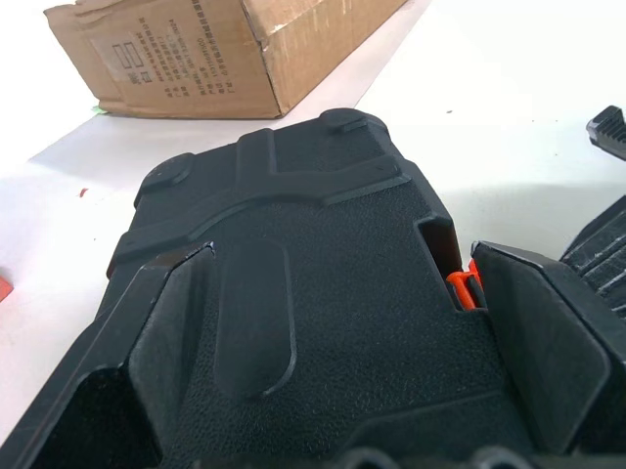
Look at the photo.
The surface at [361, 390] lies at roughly 3 inches from the camera.
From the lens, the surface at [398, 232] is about 4 inches away.
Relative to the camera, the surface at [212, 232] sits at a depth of 5 inches.
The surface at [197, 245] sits 4 inches from the camera.
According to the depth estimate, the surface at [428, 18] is 17 inches from the camera.
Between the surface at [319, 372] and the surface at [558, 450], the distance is 2 inches.
